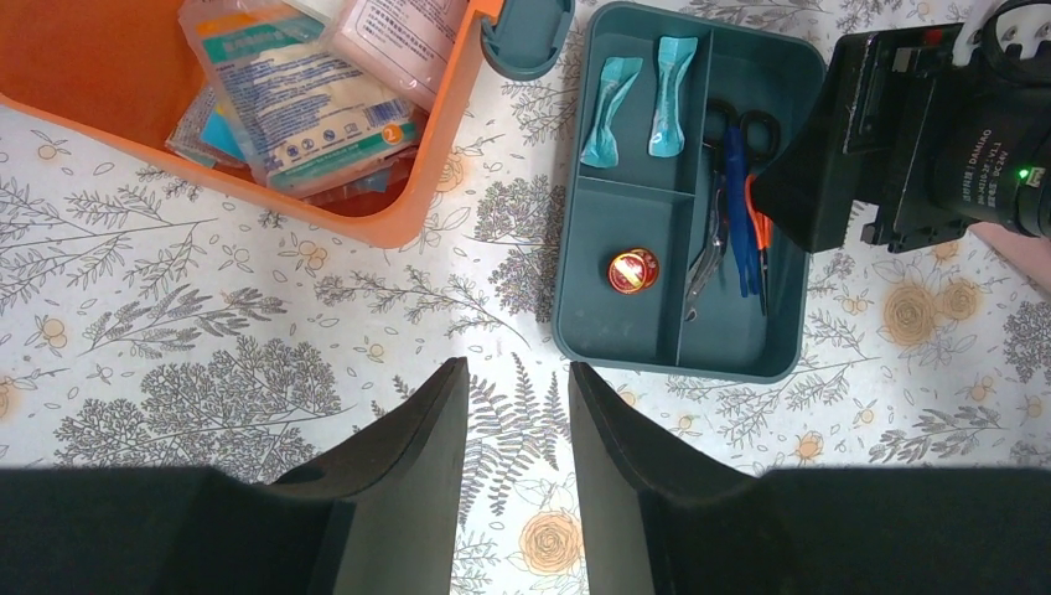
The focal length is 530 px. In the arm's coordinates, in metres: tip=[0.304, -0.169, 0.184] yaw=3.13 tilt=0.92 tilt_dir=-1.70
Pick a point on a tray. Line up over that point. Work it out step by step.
Tray: at (636, 203)
Where the gripper would land: (478, 344)
Error right in the image ~ 0.099 m
Error up in the image ~ 0.088 m
Image right, in the arm's axes = (cos(yaw), sin(yaw)) = (cos(3.13), sin(3.13)) = (-1.000, 0.012)
Image up, in the arm's axes = (-sin(yaw), cos(yaw)) = (-0.012, -1.000)
Move = error right * image right + error up * image up = 0.099 * (-1.000, 0.012) + 0.088 * (-0.012, -1.000) = (-0.100, -0.087) m
New position = tip + move = (0.304, -0.169) + (-0.100, -0.087) = (0.204, -0.256) m
Length of the move = sqrt((-0.100)**2 + (-0.087)**2) = 0.133 m
Lined up before the move (within 0.02 m)? 0.133 >= 0.02, so no
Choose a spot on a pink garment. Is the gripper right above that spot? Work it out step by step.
Pink garment: at (1026, 251)
Where the gripper would land: (478, 344)
Error right in the image ~ 0.383 m
Error up in the image ~ 0.064 m
Image right, in the arm's axes = (cos(yaw), sin(yaw)) = (cos(3.13), sin(3.13)) = (-1.000, 0.012)
Image up, in the arm's axes = (-sin(yaw), cos(yaw)) = (-0.012, -1.000)
Move = error right * image right + error up * image up = 0.383 * (-1.000, 0.012) + 0.064 * (-0.012, -1.000) = (-0.384, -0.059) m
New position = tip + move = (0.304, -0.169) + (-0.384, -0.059) = (-0.080, -0.228) m
Length of the move = sqrt((-0.384)**2 + (-0.059)**2) = 0.389 m
Lined up (within 0.02 m)? 0.389 >= 0.02, so no
